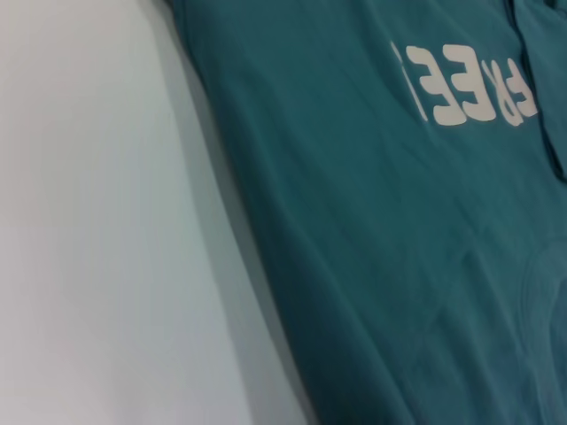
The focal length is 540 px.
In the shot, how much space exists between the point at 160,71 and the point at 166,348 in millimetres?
104

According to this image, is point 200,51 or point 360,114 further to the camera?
point 360,114

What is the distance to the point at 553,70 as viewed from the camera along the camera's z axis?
0.447 m

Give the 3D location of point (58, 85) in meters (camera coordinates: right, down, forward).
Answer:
(-0.071, -0.043, 0.178)

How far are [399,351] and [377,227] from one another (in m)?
0.054

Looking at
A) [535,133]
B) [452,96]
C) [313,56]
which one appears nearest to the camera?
[313,56]

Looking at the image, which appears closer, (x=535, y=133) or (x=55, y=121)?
(x=55, y=121)

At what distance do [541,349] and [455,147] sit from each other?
11.8 centimetres

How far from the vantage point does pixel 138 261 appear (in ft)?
0.559

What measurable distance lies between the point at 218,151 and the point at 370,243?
75mm

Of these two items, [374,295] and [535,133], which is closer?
[374,295]

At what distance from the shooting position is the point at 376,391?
0.188 m

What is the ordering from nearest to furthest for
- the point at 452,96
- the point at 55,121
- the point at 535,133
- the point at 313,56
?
the point at 55,121 → the point at 313,56 → the point at 452,96 → the point at 535,133

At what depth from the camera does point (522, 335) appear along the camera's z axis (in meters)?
0.277

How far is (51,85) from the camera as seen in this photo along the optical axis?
0.578 ft

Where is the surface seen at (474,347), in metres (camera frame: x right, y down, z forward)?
(0.088, 0.059, 0.243)

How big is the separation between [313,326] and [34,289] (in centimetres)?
9.2

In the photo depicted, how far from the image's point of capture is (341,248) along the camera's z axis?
21.6 cm

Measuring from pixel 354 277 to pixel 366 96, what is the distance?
0.105m

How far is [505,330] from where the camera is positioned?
0.266m

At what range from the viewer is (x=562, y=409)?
0.272m

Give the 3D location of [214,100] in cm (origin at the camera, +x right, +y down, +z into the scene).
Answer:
(-2.5, -4.5, 21.1)

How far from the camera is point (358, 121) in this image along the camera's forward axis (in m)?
0.260
